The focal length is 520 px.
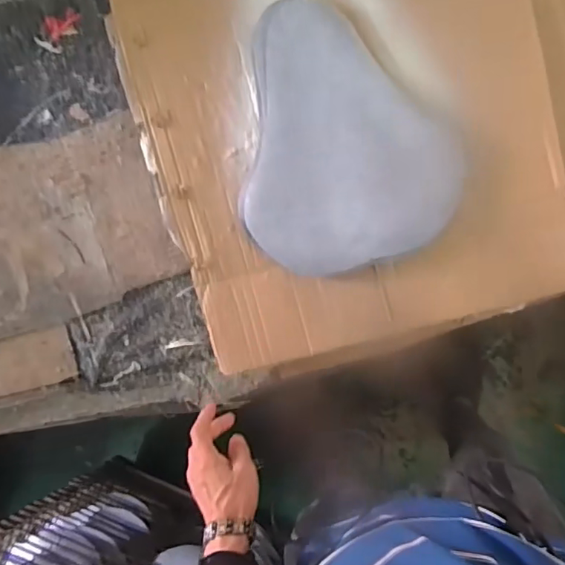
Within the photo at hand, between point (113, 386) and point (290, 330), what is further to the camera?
point (113, 386)

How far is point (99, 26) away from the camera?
28.90 inches

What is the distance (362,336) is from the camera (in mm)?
669

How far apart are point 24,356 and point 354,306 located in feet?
1.480

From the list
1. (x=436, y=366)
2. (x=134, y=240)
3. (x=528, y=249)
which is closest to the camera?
(x=528, y=249)

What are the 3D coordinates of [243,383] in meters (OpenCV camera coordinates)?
(-0.046, 0.145, 0.725)

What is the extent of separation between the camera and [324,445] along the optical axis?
135.2cm

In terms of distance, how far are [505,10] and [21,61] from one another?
607 millimetres

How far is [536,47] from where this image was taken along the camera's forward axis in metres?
0.619

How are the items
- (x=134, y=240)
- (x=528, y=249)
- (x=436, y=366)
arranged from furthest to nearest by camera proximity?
(x=436, y=366), (x=134, y=240), (x=528, y=249)

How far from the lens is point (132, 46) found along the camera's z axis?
721 millimetres

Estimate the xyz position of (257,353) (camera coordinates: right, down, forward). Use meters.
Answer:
(-0.026, 0.098, 0.688)

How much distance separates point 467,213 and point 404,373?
34.15 inches

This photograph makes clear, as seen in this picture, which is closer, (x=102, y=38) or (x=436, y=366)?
(x=102, y=38)

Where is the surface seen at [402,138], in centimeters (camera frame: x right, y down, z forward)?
(14.6, -16.3, 61.5)

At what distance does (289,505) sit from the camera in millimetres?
1322

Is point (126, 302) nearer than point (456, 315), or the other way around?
point (456, 315)

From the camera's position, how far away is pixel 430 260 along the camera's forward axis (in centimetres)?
63.9

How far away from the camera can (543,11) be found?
623 millimetres

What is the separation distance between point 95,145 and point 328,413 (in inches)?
35.57

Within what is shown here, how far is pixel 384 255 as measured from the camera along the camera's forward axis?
0.627m

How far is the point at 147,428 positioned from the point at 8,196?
99.4 cm

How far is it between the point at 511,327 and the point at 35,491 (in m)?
1.461
